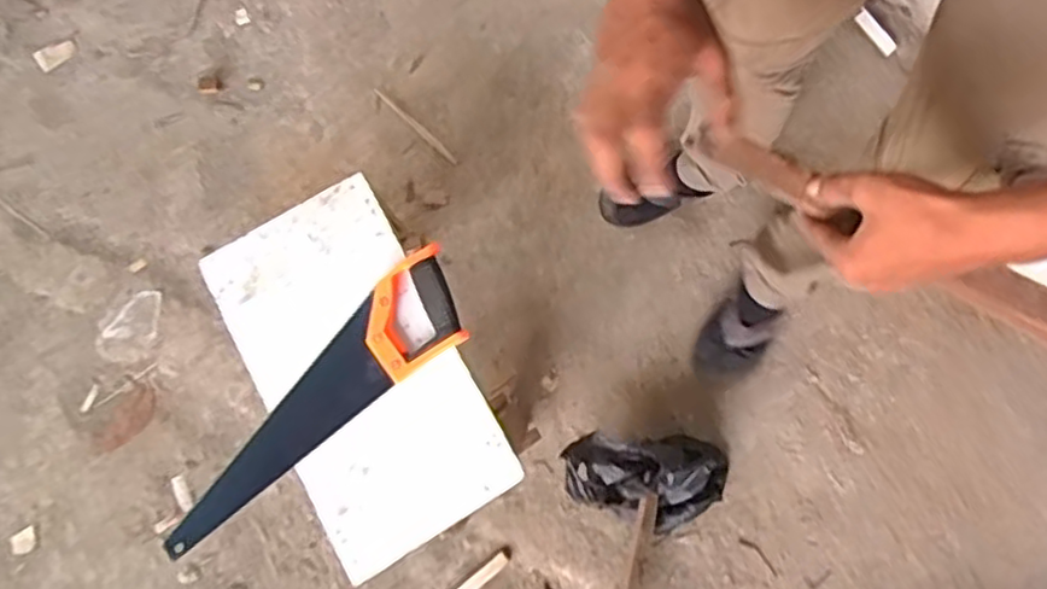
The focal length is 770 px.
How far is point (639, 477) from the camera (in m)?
1.040
